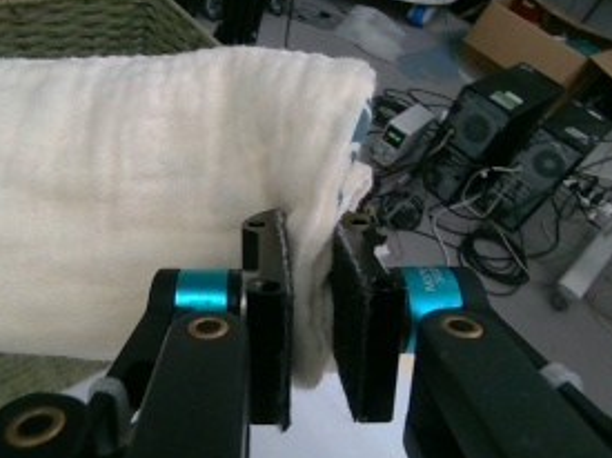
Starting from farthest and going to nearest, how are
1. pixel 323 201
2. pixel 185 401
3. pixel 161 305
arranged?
1. pixel 323 201
2. pixel 161 305
3. pixel 185 401

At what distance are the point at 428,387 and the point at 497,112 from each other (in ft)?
4.819

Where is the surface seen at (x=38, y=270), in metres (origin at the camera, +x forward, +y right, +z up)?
(0.123, -0.072, -0.011)

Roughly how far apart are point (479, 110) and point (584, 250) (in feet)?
1.852

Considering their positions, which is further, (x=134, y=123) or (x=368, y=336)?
(x=134, y=123)

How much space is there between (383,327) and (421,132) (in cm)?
160.9

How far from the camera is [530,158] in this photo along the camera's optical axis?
149.1 centimetres

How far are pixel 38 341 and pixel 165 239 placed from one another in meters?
0.047

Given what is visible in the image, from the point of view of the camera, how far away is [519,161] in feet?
4.965

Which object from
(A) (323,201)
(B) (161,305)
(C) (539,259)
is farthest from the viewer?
(C) (539,259)

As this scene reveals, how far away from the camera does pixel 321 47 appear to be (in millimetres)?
2145

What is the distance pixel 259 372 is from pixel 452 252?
58.29 inches

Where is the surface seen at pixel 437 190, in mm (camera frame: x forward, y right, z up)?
(1619, 418, 126)

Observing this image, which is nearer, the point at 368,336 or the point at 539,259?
the point at 368,336

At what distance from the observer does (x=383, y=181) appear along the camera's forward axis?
1.573 meters

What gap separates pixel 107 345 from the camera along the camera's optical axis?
0.131 meters

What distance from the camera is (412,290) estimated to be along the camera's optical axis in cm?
8.3

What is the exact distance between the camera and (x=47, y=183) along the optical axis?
0.400 feet

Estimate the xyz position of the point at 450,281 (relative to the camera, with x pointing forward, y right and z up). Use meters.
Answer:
(0.085, 0.024, -0.009)

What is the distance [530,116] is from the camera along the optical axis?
1.488 m

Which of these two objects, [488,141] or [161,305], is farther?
[488,141]

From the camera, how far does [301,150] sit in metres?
0.108

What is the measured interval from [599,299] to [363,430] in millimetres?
1485
